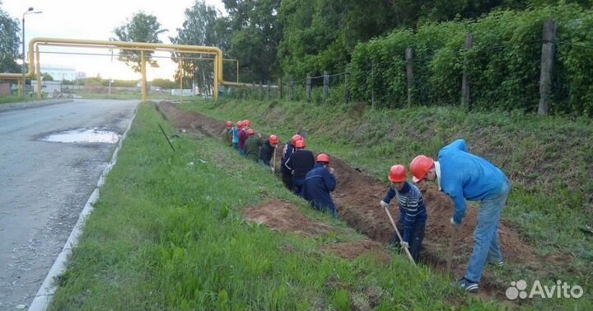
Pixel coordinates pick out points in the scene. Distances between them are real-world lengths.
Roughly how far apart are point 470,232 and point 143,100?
42.7m

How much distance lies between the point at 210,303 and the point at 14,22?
5184cm

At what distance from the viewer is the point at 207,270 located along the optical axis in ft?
15.1

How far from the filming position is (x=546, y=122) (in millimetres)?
9258

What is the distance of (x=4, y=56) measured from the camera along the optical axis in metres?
48.3

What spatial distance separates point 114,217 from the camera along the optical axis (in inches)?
254

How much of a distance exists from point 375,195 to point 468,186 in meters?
4.29

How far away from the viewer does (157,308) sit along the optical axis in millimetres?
4086

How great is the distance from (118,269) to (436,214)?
197 inches

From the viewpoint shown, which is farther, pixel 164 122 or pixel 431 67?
pixel 164 122

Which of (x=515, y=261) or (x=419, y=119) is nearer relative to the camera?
(x=515, y=261)

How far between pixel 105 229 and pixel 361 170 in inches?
258

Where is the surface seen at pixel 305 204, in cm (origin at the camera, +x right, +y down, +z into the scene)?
(16, 81, 850)

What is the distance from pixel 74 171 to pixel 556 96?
960 cm

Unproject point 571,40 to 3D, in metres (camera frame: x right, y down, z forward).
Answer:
(4.96, -2.08, 9.32)

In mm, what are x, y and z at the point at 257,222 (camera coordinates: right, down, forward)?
(-515, 879, 6801)

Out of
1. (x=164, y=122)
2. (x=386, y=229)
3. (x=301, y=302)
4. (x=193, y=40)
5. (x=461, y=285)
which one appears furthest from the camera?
(x=193, y=40)

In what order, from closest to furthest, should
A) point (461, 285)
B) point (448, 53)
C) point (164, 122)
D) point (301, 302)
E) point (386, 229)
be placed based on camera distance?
point (301, 302), point (461, 285), point (386, 229), point (448, 53), point (164, 122)

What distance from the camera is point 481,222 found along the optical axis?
535 centimetres

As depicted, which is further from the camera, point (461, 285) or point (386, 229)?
point (386, 229)

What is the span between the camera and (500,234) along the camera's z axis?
6559mm

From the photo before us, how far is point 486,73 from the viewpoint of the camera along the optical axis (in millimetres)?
11180

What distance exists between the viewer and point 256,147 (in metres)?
13.3
